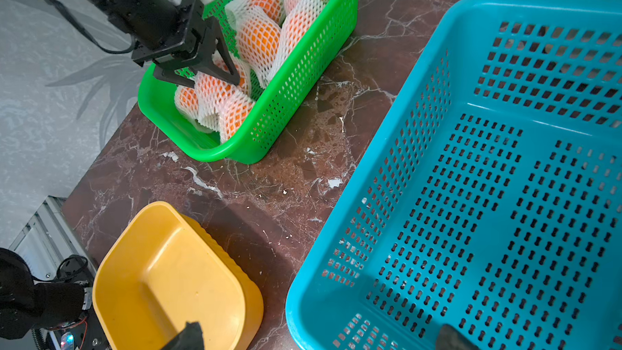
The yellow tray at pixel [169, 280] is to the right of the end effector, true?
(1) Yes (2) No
(2) No
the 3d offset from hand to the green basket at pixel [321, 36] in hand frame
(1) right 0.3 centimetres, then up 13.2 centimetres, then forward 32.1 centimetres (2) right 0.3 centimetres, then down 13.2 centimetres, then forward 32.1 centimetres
(1) right 0.3 centimetres, then up 13.2 centimetres, then forward 32.1 centimetres
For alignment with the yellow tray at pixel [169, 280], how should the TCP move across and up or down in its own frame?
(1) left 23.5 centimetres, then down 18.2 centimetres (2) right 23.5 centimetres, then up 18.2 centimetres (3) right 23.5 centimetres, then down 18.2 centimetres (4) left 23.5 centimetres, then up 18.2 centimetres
(1) left 23.5 centimetres, then down 18.2 centimetres
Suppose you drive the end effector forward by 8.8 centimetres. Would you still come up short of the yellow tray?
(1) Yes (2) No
(1) Yes
